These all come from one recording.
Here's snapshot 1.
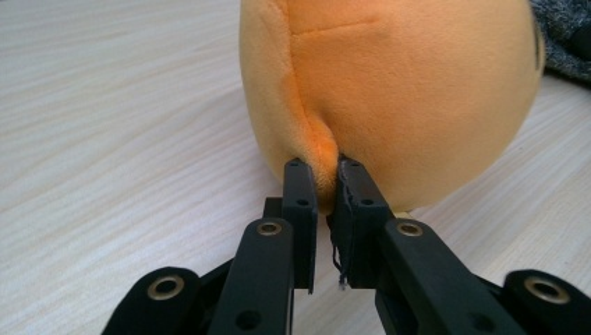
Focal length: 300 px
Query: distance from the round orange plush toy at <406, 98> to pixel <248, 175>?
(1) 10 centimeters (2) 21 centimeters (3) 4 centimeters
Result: 1
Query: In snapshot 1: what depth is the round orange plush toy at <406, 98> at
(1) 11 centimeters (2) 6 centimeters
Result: 1
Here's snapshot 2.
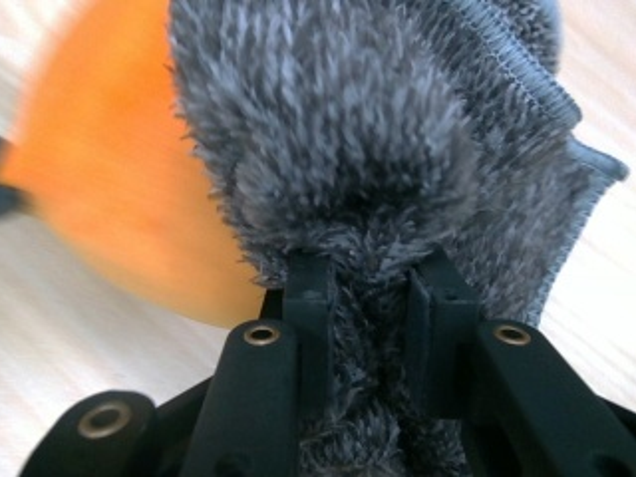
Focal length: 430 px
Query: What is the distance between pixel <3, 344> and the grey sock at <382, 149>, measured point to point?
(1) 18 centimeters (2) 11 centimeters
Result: 1
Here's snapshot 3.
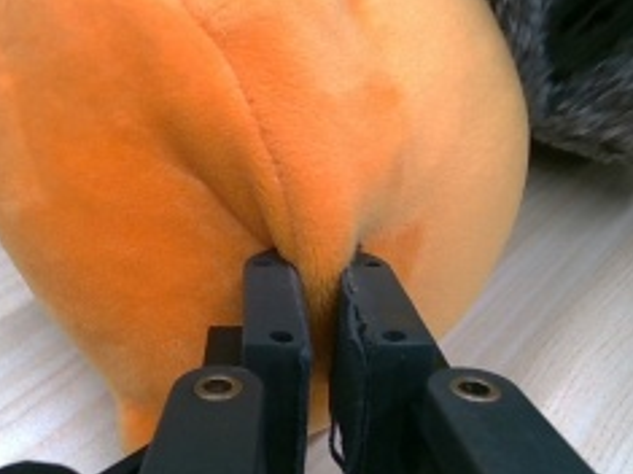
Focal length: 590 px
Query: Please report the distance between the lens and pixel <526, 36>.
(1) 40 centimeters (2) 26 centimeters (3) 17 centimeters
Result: 3
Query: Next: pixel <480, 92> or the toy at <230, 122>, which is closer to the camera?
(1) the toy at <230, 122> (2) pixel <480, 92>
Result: 1
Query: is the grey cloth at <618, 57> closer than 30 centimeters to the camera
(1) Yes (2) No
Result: 1
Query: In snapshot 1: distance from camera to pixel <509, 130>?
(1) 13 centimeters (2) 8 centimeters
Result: 1
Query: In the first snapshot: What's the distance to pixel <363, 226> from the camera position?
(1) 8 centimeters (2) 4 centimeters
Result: 1
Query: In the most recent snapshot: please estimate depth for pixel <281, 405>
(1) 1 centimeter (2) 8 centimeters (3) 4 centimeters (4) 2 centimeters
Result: 2
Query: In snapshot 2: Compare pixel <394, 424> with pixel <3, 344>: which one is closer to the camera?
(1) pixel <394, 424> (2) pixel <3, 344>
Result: 1
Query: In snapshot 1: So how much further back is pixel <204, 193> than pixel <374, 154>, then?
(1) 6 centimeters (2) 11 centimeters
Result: 1
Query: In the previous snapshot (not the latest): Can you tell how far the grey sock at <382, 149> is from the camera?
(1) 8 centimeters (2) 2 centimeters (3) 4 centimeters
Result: 1
